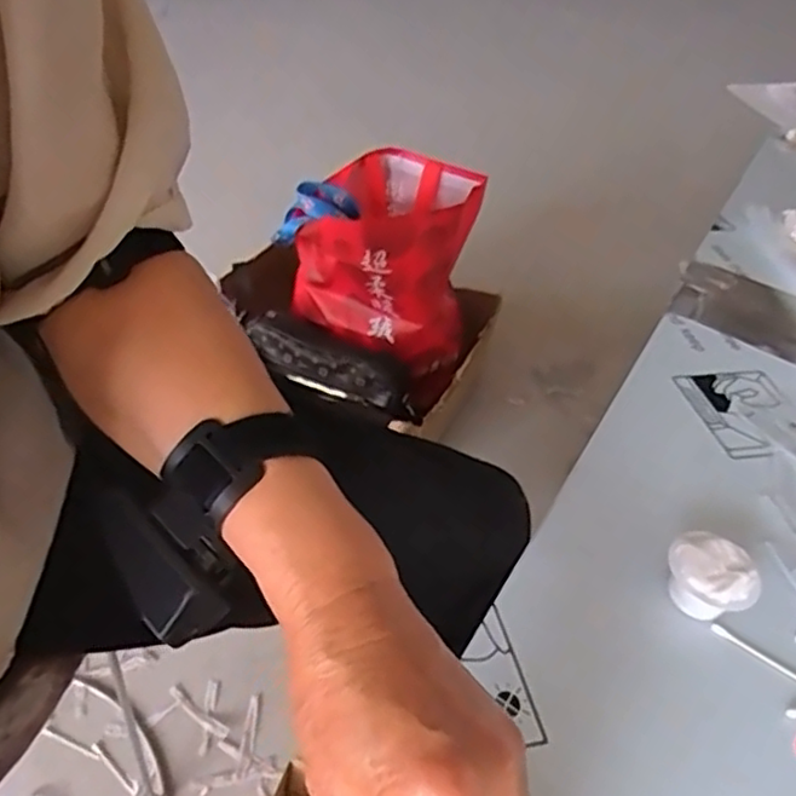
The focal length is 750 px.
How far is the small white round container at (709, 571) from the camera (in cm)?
46.0
